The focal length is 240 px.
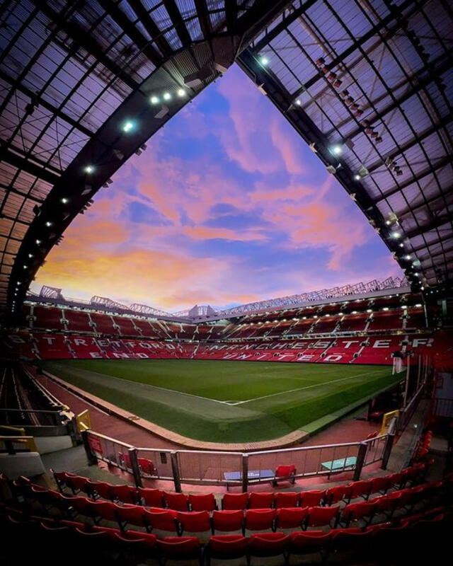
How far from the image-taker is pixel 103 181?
485 inches

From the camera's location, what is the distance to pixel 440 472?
7508mm

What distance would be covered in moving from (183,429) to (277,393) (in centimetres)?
919

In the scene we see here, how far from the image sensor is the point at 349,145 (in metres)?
13.4

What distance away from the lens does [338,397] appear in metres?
16.6

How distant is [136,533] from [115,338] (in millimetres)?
58257

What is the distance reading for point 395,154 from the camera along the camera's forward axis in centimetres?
1336

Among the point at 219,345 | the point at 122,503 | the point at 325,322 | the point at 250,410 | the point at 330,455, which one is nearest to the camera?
the point at 122,503

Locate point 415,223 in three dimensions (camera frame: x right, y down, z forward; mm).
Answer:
(13538, -4242, 17234)

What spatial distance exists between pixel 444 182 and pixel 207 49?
15.0 m

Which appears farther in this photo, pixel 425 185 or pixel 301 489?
pixel 425 185

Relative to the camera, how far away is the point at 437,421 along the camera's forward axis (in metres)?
10.7

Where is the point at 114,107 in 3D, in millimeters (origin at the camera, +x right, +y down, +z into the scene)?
(-4745, -7439, 10156)

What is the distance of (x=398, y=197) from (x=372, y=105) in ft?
21.1

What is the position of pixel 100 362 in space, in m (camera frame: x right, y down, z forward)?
(-21.16, 13.41, 40.44)

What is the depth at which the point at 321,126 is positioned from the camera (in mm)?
13008

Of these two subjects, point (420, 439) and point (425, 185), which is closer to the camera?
point (420, 439)

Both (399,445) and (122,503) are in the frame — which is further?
(399,445)

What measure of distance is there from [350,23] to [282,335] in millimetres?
52057

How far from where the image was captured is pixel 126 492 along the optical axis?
19.5ft

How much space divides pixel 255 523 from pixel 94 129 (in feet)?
48.6

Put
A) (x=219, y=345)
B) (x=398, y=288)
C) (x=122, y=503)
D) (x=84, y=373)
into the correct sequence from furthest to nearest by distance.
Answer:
(x=219, y=345) > (x=398, y=288) > (x=84, y=373) > (x=122, y=503)

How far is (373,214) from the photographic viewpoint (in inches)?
658
